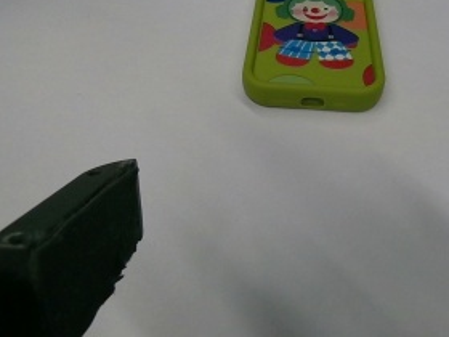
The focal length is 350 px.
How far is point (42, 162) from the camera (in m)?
0.168
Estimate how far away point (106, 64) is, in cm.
20.7
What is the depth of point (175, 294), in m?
0.132
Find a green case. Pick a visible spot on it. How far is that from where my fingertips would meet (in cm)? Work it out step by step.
Where the fingertips would meet: at (303, 164), depth ≈ 11.2 cm
Green case: at (311, 68), depth ≈ 18.7 cm
Ahead = object depth − fingertip depth = 18.7 − 11.2 = 7.5 cm
Right of the fingertips ≈ 1.1 cm
Down from the fingertips ≈ -4.7 cm
Total distance = √(ahead² + right² + down²) = √(7.5² + 1.1² + (-4.7)²) = 8.9 cm
